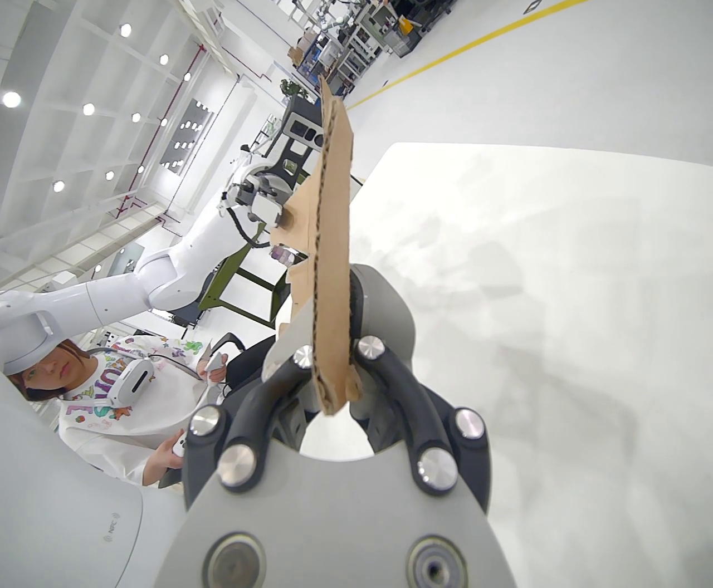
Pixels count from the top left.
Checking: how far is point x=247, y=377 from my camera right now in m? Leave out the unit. 0.88
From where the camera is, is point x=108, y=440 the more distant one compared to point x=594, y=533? Yes.
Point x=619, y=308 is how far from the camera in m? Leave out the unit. 0.17
